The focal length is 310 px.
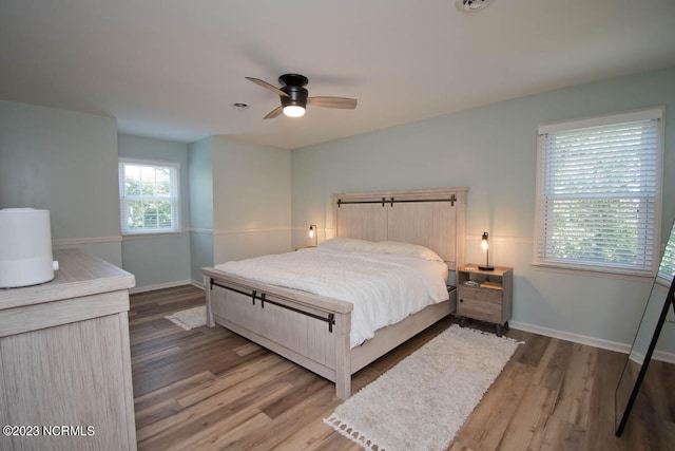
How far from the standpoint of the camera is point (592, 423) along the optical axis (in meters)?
2.01

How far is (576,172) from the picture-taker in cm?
312

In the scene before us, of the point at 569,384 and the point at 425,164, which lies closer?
the point at 569,384

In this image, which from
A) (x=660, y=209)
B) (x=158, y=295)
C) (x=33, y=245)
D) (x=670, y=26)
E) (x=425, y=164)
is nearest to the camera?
(x=33, y=245)

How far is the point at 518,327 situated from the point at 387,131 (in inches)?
121

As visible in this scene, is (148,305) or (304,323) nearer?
(304,323)

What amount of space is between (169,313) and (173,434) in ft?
8.29

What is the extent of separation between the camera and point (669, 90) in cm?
270

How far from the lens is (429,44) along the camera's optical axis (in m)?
2.30

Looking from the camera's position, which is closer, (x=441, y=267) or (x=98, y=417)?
(x=98, y=417)

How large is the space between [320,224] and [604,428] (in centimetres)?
445

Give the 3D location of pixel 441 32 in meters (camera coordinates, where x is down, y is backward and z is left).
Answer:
(-1.34, -2.14, -0.72)

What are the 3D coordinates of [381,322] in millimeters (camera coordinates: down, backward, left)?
(797, -2541, -359)

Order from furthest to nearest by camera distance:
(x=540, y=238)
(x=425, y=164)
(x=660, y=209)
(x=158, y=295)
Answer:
(x=158, y=295)
(x=425, y=164)
(x=540, y=238)
(x=660, y=209)

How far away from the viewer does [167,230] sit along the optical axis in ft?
17.9

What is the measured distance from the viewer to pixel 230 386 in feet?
8.05

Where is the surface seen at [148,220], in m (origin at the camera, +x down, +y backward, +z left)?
(-0.09, -5.27, 3.23)

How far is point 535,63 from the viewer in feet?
8.61

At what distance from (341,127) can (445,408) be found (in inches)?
146

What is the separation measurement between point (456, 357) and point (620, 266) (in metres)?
1.78

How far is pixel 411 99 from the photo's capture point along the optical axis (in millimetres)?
3434

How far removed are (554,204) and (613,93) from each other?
1.13m

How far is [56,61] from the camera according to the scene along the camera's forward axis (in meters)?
2.55
